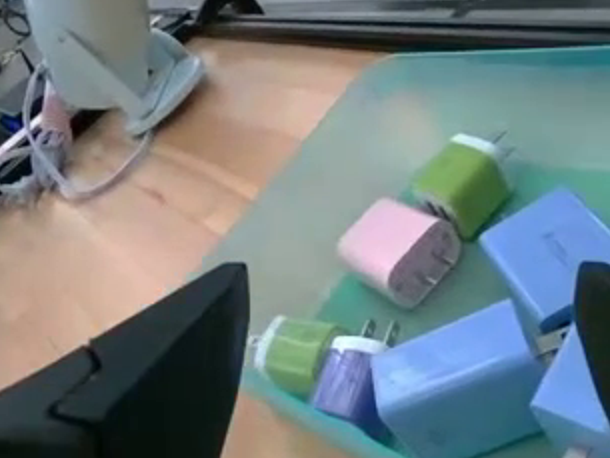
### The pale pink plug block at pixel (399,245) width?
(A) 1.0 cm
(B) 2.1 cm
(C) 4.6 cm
(C) 4.6 cm

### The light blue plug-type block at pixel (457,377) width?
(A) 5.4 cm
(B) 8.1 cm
(A) 5.4 cm

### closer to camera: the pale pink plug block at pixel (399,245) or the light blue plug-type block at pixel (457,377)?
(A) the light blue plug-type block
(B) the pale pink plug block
(A) the light blue plug-type block

